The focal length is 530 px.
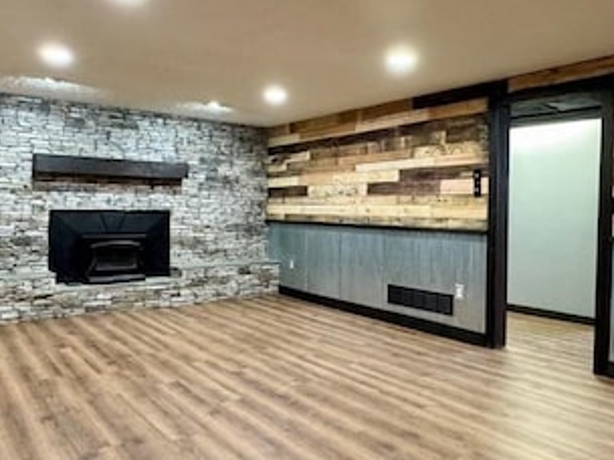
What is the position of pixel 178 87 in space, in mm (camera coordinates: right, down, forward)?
(-1265, -1425, 5316)

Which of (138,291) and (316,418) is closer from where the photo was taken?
(316,418)

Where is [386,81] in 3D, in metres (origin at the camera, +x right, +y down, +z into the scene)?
(0.75, -1.39, 4.91)

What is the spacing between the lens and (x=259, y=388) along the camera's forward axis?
148 inches

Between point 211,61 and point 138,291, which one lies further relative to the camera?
point 138,291

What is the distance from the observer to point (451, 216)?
523 cm

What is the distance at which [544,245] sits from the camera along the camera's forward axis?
6304 mm

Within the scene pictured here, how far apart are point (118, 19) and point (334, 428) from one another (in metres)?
2.79

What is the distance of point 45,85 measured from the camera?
210 inches

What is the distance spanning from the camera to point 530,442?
9.44 ft

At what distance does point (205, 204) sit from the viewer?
24.3 feet

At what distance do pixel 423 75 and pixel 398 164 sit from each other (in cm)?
133

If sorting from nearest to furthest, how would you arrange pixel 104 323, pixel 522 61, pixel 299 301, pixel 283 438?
1. pixel 283 438
2. pixel 522 61
3. pixel 104 323
4. pixel 299 301

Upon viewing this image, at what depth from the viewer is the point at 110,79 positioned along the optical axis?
197 inches

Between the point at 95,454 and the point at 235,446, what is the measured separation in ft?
2.28

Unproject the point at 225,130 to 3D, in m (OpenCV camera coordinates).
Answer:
(-1.13, -1.42, 7.50)

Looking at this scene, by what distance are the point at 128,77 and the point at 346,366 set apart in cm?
323

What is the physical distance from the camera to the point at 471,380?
395cm

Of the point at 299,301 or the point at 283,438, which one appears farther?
the point at 299,301

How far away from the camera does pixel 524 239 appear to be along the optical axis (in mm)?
6495

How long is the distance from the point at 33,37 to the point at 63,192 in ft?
9.43

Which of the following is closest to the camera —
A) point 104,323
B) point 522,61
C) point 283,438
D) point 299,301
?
point 283,438

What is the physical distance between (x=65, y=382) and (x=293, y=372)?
1636 mm
